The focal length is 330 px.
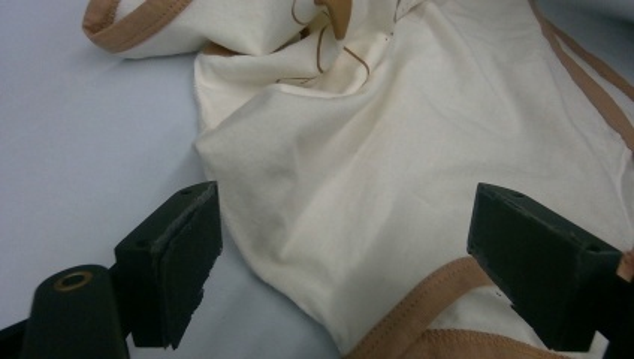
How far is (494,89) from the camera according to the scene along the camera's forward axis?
19.6 cm

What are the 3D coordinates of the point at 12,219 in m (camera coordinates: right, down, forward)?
(-0.120, 0.016, 0.127)

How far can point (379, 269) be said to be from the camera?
13.3 cm

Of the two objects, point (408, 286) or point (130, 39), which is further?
point (130, 39)

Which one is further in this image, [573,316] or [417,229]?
[417,229]

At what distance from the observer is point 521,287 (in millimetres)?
74

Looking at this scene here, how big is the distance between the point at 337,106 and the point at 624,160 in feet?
0.534

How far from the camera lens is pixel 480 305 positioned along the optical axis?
0.130 metres

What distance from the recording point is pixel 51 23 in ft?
0.606

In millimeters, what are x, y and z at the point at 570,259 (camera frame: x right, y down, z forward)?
(49, 15, 62)

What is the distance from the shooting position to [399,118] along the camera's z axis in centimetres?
17.4

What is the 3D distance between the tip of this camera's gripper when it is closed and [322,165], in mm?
43

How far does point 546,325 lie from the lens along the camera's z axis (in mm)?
68

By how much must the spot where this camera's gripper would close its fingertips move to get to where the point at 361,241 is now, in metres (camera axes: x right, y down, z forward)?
(0.009, 0.019, 0.025)

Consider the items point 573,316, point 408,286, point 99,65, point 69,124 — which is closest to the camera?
point 573,316

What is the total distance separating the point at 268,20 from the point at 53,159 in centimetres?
11.9

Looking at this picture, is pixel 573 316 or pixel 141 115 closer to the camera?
pixel 573 316

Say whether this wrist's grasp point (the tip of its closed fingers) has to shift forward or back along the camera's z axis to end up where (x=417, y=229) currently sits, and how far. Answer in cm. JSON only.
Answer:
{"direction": "forward", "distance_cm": 3.1}

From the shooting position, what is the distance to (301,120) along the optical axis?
0.484 ft

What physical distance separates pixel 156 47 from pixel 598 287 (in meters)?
0.197

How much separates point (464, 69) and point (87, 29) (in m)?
0.210

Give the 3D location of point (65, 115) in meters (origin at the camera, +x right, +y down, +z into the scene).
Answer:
(-0.120, -0.030, 0.153)

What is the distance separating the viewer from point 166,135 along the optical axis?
0.154 m

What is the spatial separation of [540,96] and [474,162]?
0.249ft

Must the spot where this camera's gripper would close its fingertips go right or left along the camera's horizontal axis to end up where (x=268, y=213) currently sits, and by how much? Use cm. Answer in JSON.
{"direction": "left", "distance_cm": 3.0}

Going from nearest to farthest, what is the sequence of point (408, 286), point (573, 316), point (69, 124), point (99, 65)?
point (573, 316) < point (408, 286) < point (69, 124) < point (99, 65)

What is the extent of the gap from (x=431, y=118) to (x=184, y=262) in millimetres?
150
